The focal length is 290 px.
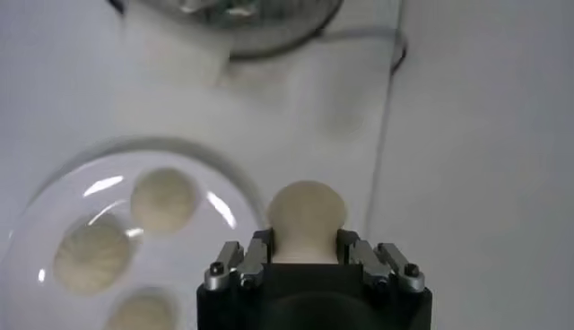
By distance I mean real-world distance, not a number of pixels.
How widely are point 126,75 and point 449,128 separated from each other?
617mm

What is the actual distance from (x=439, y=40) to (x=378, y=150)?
28.3 centimetres

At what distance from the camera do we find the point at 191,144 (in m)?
0.459

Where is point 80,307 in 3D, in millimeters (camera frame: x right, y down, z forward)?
(-293, 196, 406)

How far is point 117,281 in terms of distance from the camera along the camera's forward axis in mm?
421

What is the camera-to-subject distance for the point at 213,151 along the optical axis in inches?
18.48

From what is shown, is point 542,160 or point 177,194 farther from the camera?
point 542,160

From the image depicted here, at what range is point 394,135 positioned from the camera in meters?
0.574

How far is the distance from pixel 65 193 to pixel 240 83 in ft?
0.979

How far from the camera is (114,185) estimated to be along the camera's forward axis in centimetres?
41.5

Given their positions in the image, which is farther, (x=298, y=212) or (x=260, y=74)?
(x=260, y=74)

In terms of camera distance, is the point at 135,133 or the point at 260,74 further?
the point at 260,74

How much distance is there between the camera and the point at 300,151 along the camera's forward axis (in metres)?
0.517

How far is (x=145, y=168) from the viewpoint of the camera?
0.435 m

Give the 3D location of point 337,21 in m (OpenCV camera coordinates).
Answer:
(0.089, -0.272, 0.549)

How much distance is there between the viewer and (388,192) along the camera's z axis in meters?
0.563

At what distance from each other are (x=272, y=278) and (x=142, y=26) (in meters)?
0.322
